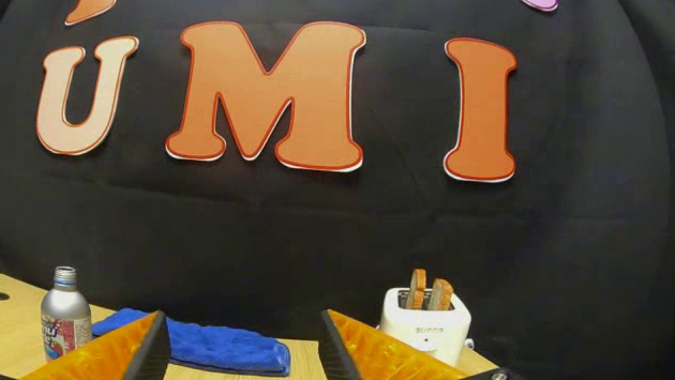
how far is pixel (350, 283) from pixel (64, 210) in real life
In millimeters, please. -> 625
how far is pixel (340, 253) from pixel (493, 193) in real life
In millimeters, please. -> 301
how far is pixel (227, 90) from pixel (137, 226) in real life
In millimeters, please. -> 353
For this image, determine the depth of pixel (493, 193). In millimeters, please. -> 574
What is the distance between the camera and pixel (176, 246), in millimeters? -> 593
